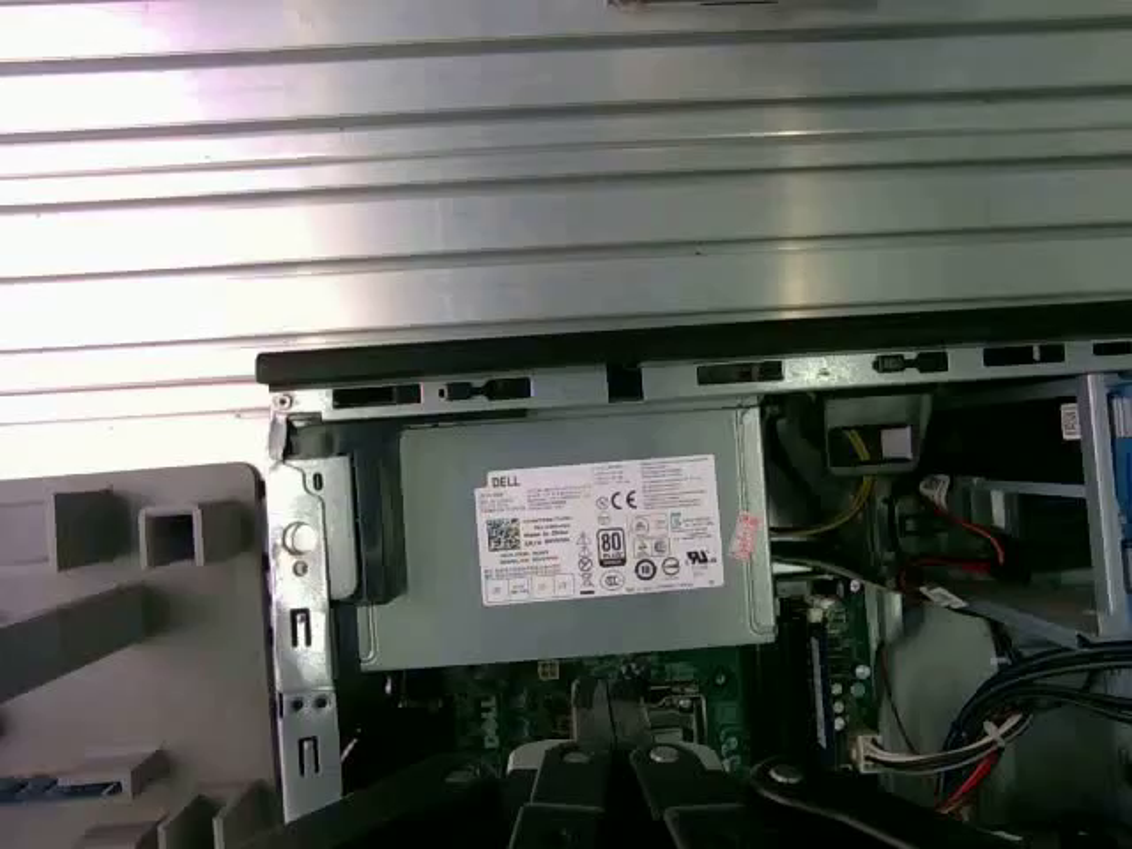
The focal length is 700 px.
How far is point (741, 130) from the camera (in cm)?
38.9
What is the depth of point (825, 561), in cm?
36.4
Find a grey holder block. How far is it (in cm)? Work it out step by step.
Location: (206, 531)
Edges: (140, 538), (246, 531)
Size in pixels = √((246 - 140)² + (538 - 531)²) = 106 px
Actual size ≈ 5.0 cm
Depth = focal length × actual size / size in pixels = 700 × 5.0 / 106 = 33.0 cm
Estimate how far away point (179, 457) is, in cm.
37.7
